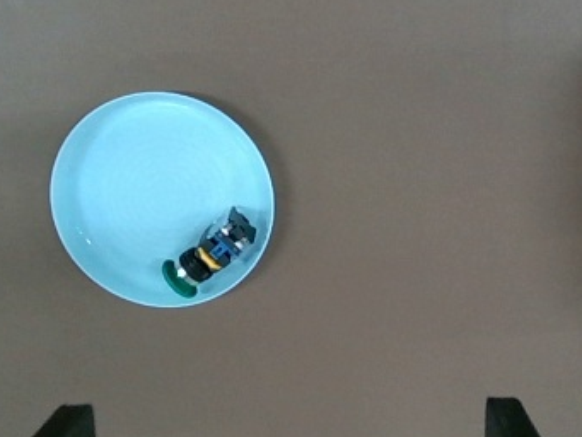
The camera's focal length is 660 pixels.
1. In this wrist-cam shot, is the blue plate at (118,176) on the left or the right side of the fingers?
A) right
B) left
B)
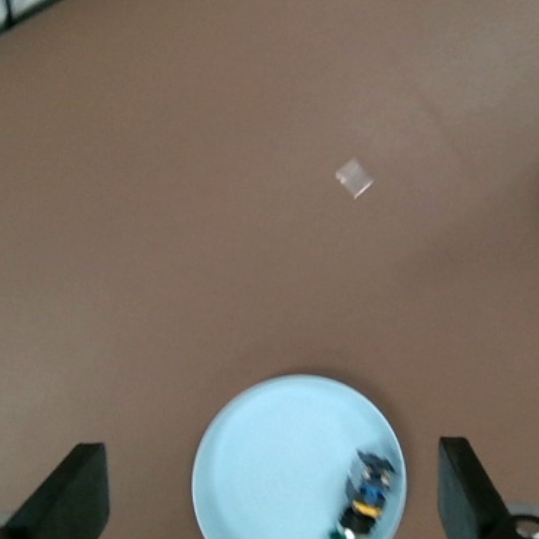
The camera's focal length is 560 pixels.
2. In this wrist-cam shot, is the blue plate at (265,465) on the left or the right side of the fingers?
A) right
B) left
B)
